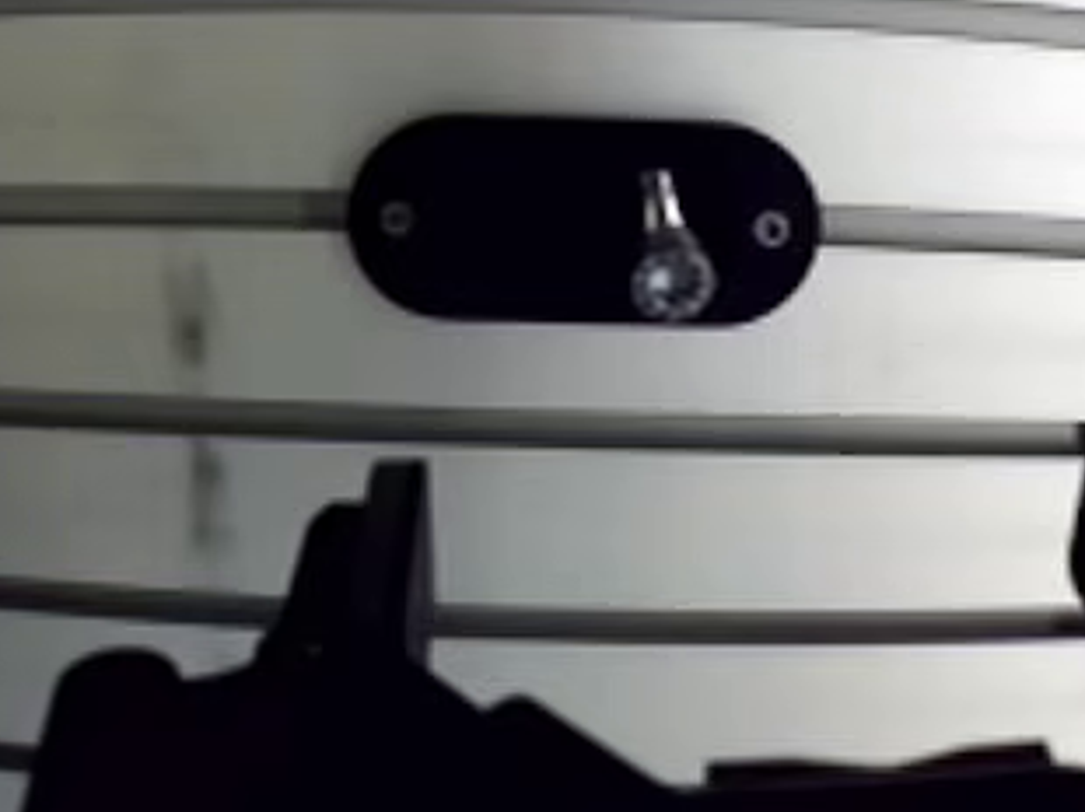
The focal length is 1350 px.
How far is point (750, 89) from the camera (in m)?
0.296
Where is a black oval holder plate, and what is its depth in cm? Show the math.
Position in the image: (495, 232)
Endpoints: (347, 214), (820, 228)
Apparent size = sqrt((820 - 347)**2 + (228 - 214)**2) = 473 px
True size ~ 10.4 cm
Distance from the camera = focal length * true size / apparent size = 1350 * 10.4 / 473 = 29.7 cm
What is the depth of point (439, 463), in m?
0.316
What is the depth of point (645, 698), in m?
0.329
